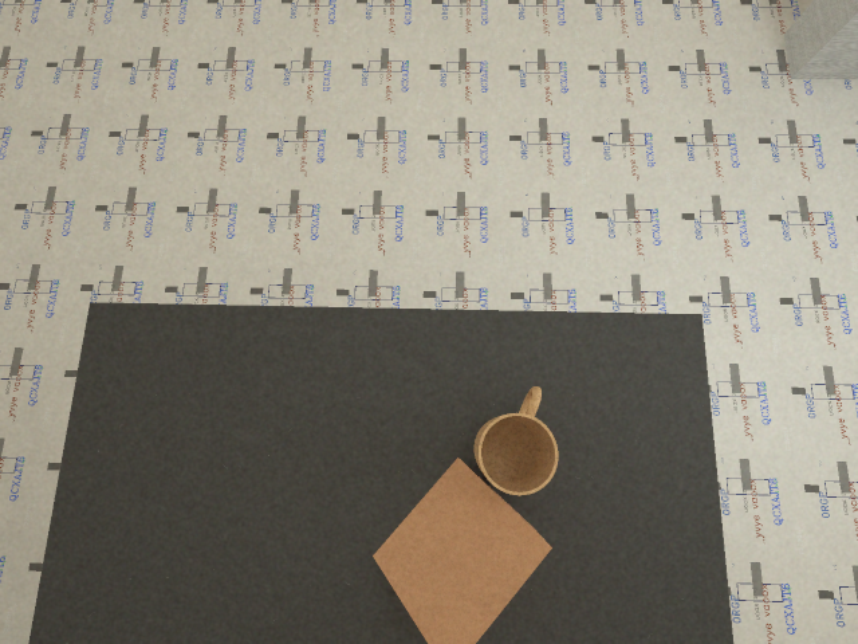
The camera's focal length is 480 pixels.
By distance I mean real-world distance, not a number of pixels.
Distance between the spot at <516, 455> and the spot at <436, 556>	14.4cm
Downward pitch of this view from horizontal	78 deg
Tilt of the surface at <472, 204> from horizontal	0 deg
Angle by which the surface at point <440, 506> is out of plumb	49 deg
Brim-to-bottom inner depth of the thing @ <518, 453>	8.4cm
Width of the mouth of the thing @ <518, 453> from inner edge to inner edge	7.5cm
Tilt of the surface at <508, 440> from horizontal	0 deg
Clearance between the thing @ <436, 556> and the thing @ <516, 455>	0.6cm
